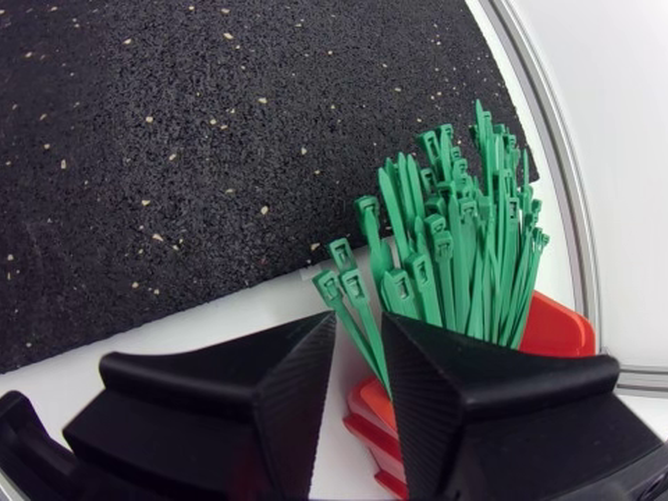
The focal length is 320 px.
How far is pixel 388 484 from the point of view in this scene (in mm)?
198

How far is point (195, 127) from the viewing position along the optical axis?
0.17m

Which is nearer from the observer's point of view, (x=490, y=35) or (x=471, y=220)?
(x=471, y=220)

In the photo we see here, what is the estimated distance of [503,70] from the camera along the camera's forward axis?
34.2 centimetres

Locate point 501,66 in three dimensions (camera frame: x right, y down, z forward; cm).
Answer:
(23.0, -25.8, 34.1)

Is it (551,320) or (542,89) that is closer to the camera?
(551,320)

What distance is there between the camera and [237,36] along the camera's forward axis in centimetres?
17.5

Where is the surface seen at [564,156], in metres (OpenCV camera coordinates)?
(0.327, -0.133, 0.350)

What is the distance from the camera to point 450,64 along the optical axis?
0.878ft

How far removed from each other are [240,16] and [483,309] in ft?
0.83

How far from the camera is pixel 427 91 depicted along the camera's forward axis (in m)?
0.25

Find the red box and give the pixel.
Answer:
(558, 327)

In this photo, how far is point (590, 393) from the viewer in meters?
0.04

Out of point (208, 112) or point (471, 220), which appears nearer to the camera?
point (471, 220)

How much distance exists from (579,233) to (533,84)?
23.5 cm

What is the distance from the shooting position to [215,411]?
3.9 centimetres

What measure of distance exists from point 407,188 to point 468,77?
0.25m

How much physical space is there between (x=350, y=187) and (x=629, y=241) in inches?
17.37

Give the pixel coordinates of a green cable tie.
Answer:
(352, 327)
